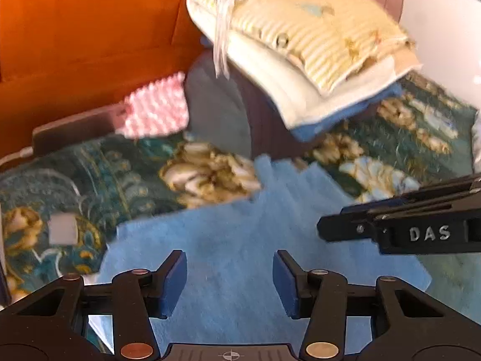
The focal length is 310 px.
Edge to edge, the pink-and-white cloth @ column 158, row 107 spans 9 centimetres.
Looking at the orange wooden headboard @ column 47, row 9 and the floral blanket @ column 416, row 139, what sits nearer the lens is the orange wooden headboard.
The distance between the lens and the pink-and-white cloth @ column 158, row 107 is 46 centimetres.
